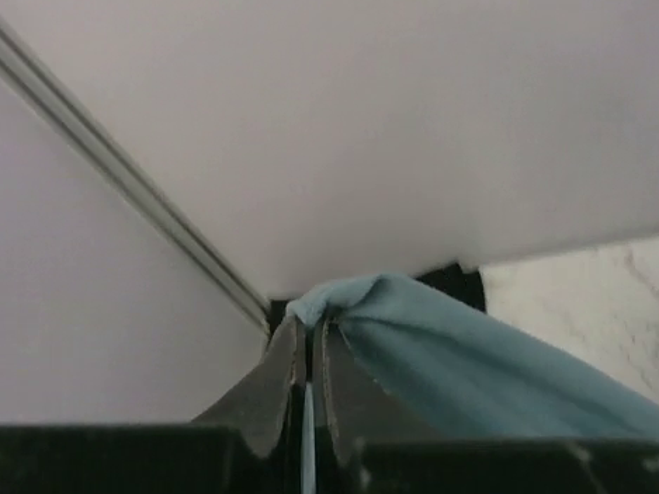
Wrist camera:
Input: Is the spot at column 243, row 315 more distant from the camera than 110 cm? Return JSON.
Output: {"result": false}
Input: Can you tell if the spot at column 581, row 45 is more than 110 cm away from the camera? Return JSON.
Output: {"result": false}
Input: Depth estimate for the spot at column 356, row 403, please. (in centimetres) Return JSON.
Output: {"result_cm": 8.5}
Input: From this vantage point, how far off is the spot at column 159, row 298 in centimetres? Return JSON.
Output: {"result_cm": 65.1}
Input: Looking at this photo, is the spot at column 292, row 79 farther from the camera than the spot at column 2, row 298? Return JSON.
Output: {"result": true}
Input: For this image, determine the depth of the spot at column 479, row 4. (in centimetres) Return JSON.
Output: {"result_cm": 45.9}
